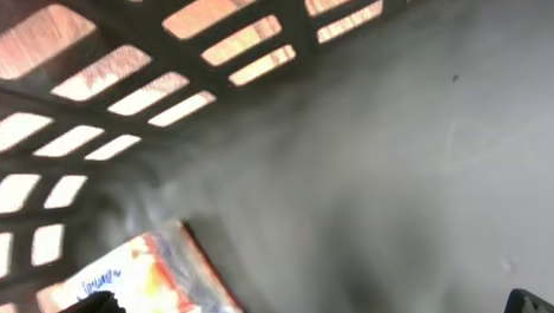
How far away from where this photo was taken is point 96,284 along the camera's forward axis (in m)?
0.155

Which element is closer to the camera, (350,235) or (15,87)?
(15,87)

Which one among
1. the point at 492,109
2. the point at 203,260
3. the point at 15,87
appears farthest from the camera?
the point at 203,260

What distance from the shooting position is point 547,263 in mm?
150

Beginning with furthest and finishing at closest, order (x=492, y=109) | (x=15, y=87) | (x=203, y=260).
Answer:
(x=203, y=260) → (x=492, y=109) → (x=15, y=87)

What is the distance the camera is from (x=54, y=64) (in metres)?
0.099

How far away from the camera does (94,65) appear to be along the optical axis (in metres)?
0.107

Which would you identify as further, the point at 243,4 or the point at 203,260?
the point at 203,260

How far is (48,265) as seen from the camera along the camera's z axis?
0.555 feet

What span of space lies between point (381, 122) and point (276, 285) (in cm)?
8.8

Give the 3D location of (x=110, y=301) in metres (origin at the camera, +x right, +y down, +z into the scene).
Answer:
(-0.040, 0.035, 0.095)

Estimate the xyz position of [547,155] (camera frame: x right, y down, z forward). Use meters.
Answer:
(0.112, -0.001, 0.148)

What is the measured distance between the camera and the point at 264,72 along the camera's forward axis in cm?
15.4

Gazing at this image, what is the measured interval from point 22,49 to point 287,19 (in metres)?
0.071

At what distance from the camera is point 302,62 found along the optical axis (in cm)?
15.6

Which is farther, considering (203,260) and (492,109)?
(203,260)

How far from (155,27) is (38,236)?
0.111 m

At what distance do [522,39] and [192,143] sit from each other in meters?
0.144

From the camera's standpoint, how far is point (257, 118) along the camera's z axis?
0.554 ft

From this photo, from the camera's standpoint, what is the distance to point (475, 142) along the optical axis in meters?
0.153

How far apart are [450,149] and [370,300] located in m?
0.075

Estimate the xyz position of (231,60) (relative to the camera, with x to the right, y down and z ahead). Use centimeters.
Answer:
(-1.5, -3.3, 13.5)

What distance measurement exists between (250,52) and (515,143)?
113 mm
